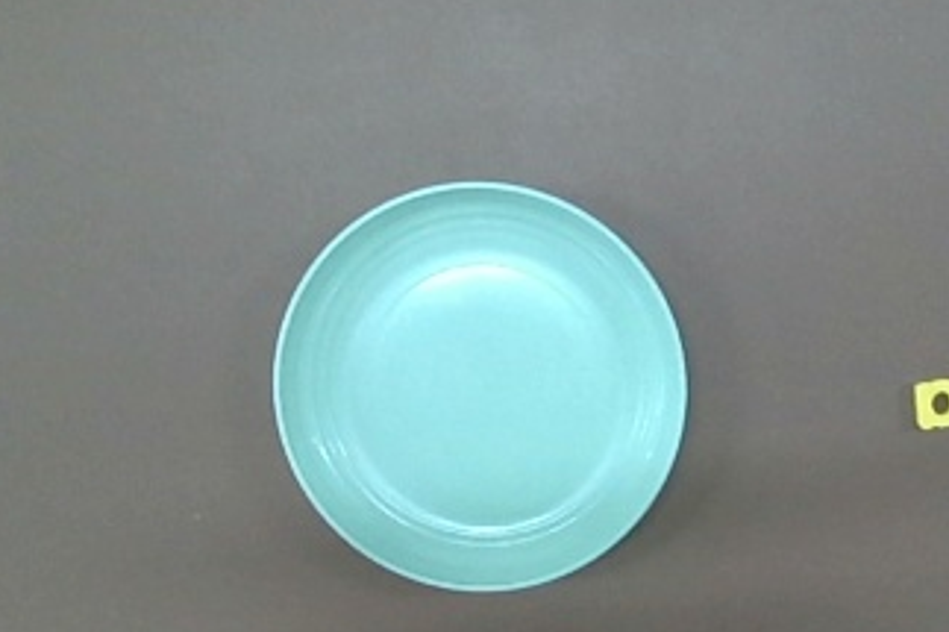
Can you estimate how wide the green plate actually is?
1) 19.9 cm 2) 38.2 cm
1)

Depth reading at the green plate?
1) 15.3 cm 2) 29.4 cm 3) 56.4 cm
3)

